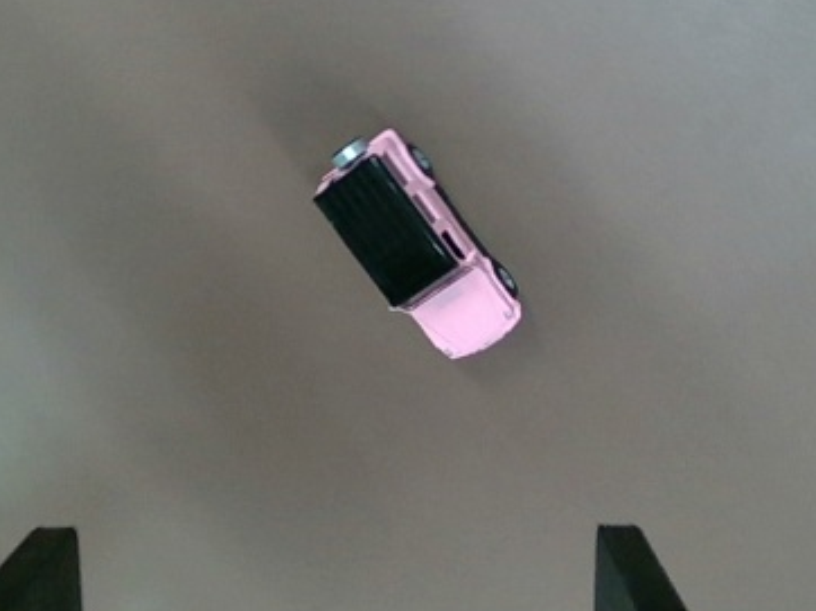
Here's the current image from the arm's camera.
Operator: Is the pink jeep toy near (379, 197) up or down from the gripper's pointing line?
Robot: Up.
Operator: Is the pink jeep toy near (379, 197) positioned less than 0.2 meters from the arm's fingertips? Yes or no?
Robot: No.
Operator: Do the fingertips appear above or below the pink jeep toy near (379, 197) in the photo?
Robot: Below.
